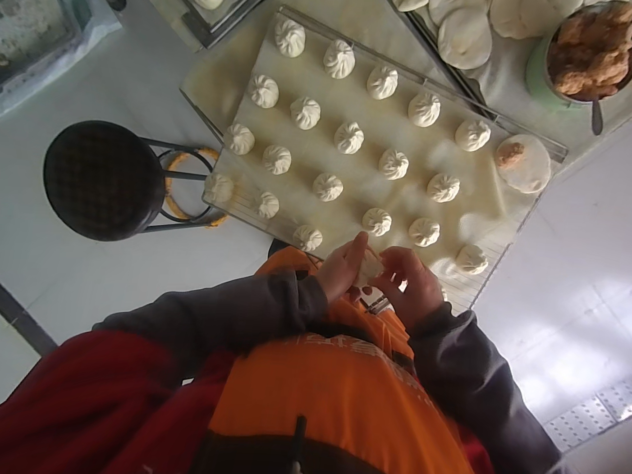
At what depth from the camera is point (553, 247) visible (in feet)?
4.416

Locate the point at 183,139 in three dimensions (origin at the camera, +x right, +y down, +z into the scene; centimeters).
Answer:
(-64.2, -47.4, 134.2)

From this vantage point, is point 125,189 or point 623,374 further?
point 623,374

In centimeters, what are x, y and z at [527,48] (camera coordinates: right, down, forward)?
(38.5, -34.3, 50.3)

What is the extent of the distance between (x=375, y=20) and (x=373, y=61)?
0.258 feet

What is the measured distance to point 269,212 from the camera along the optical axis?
0.533m

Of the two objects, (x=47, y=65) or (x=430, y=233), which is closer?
(x=430, y=233)

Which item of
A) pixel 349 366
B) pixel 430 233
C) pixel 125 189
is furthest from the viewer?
pixel 125 189

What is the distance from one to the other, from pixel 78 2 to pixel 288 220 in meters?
1.593

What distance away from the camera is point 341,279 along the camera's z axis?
37.6cm

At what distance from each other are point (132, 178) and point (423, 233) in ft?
2.583

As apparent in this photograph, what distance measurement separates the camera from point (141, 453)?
162 millimetres

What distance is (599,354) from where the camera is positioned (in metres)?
1.381

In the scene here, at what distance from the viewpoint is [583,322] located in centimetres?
138.7

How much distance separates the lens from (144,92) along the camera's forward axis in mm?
1305

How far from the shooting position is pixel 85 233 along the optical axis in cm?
76.8

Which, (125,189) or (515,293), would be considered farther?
(515,293)

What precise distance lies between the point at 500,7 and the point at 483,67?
0.097 meters

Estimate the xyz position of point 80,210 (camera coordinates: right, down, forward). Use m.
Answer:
(-0.639, -0.072, 0.751)

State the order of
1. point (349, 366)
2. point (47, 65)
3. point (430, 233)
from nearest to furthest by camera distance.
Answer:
point (349, 366) < point (430, 233) < point (47, 65)

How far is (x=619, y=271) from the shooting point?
4.345 ft

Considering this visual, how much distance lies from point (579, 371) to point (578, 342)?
148 millimetres

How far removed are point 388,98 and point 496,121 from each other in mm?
209
